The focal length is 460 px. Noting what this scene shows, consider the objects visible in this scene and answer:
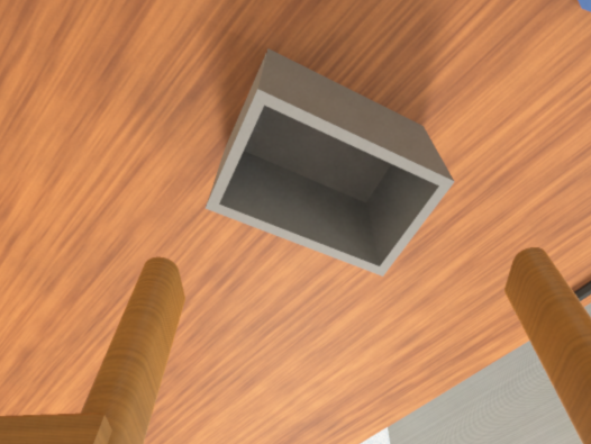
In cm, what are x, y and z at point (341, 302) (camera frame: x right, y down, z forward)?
(3.2, 5.6, 32.0)

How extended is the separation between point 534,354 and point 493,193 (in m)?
0.52

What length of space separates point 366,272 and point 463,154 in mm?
100

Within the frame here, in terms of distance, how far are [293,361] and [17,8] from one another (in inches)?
11.01

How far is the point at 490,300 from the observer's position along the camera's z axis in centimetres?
31.8

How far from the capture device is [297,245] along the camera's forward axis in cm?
29.2

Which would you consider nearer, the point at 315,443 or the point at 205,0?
the point at 205,0

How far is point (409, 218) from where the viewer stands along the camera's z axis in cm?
21.1

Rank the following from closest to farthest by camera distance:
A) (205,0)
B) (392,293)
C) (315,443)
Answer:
1. (205,0)
2. (392,293)
3. (315,443)

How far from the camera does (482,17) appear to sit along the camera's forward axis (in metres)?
0.21

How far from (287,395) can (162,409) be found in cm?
10.5

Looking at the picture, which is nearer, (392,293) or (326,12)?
(326,12)

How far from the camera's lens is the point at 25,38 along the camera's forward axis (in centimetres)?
22.4

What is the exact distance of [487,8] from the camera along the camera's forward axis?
8.29 inches

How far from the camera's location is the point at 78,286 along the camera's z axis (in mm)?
314

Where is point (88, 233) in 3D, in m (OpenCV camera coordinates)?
(-0.127, 0.007, 0.289)

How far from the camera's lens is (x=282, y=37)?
0.22 meters
